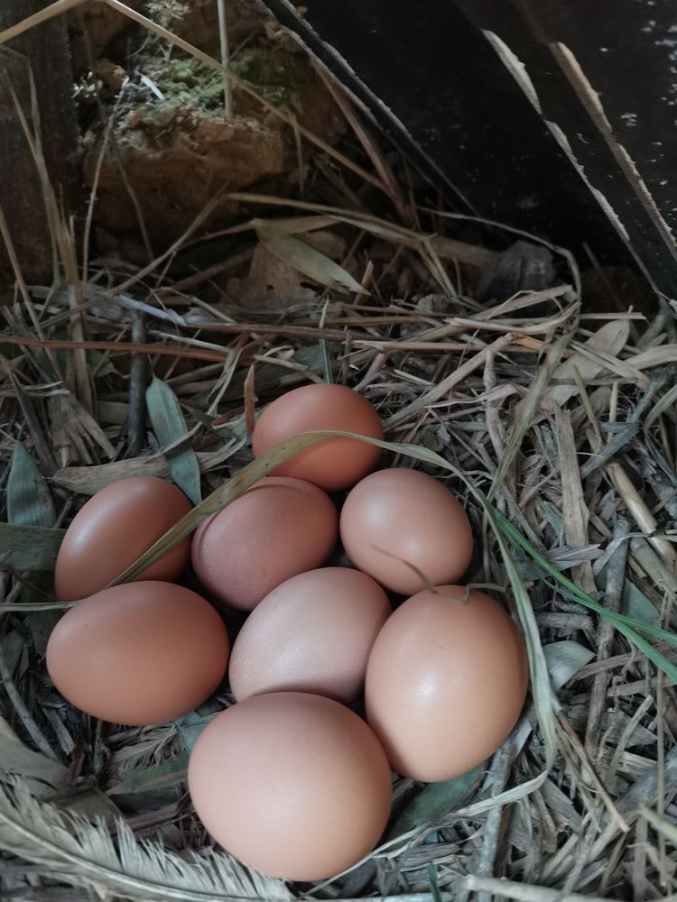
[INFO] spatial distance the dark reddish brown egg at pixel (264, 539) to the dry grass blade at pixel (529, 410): 100 mm
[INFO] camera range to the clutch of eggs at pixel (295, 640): 320 mm
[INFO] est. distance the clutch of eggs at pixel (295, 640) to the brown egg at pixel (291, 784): 45 mm
